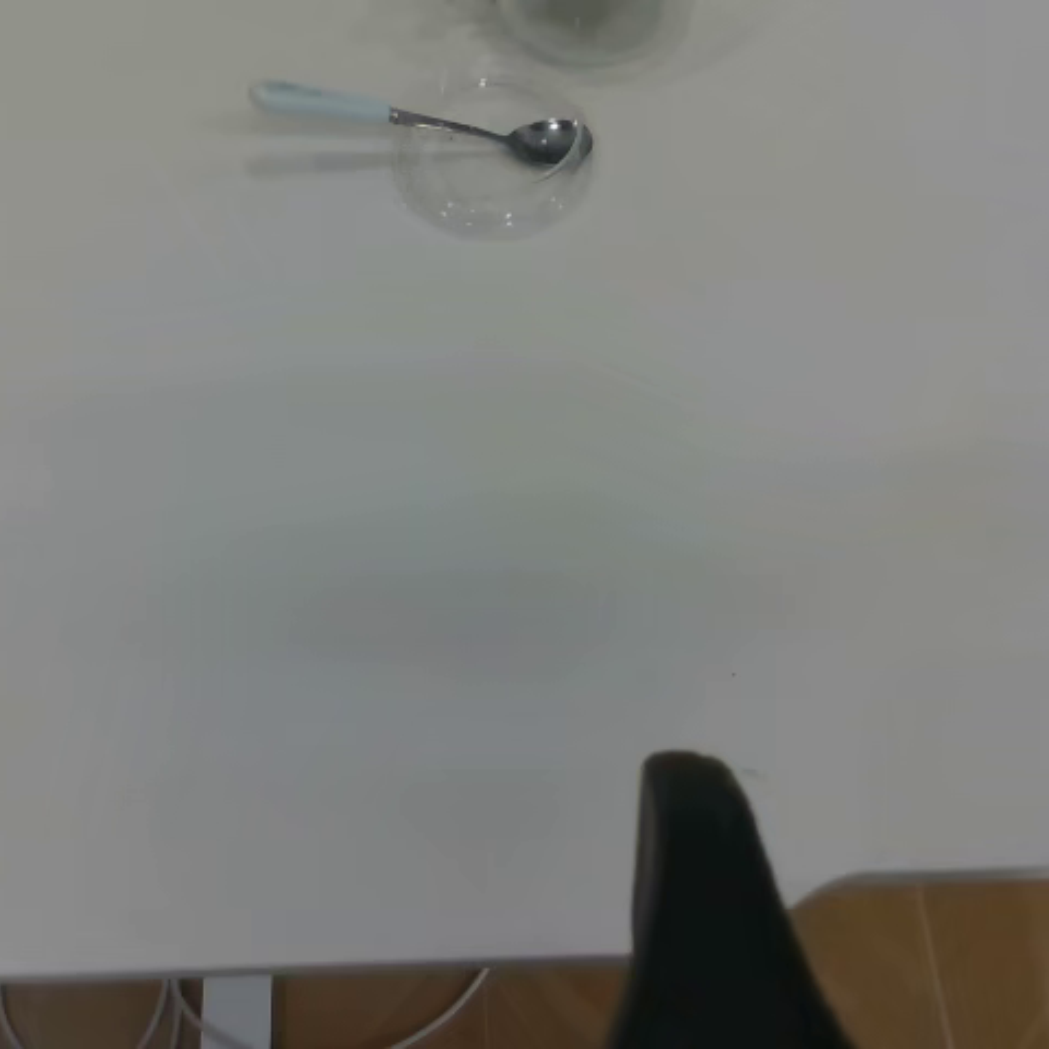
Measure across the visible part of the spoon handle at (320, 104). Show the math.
Physical size: about 6.2 cm
Endpoints: (249, 91), (389, 118)
Apparent size = sqrt((389 - 249)^2 + (118 - 91)^2) = 143 px
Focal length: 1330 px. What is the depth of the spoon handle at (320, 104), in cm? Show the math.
Distance from the camera = focal length * physical size / apparent size = 1330 * 6.2 / 143 = 57.7 cm
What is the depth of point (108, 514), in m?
0.52
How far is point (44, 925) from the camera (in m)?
0.45
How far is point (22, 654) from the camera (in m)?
0.49
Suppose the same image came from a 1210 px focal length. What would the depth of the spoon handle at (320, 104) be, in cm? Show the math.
Distance from the camera = focal length * physical size / apparent size = 1210 * 6.2 / 143 = 52.5 cm
